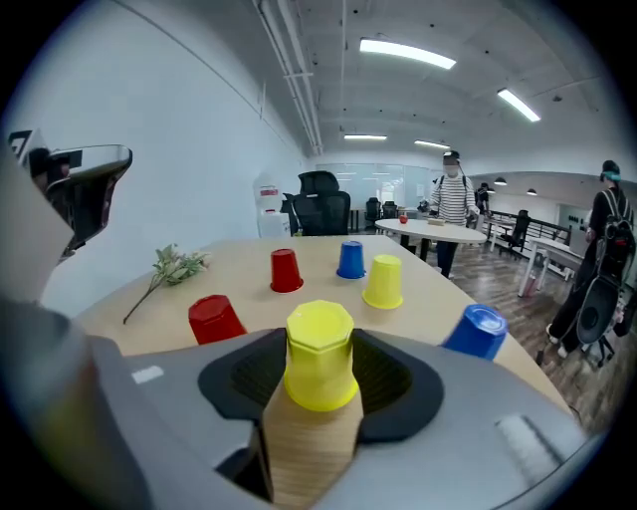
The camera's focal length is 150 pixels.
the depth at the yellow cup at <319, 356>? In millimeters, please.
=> 92 mm
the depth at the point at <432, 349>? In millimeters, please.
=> 64 mm
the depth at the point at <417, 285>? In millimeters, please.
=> 293 mm
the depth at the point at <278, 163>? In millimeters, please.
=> 2185 mm
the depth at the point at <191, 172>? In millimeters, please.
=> 703 mm
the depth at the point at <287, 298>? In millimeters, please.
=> 280 mm
